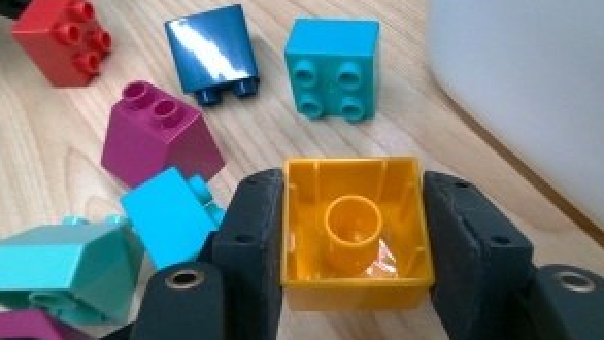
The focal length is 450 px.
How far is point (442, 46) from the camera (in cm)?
15.1
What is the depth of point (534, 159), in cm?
13.8
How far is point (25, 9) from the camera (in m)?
0.196
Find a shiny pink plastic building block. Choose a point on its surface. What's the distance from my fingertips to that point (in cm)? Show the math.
Where the fingertips would meet: at (351, 219), depth ≈ 11.2 cm
Shiny pink plastic building block: at (157, 137), depth ≈ 14.7 cm
Forward = object depth − fingertip depth = 14.7 − 11.2 = 3.5 cm
Right of the fingertips ≈ -6.1 cm
Down from the fingertips ≈ -2.5 cm
Straight-line distance = √(forward² + right² + down²) = √(3.5² + (-6.1)² + (-2.5)²) = 7.5 cm
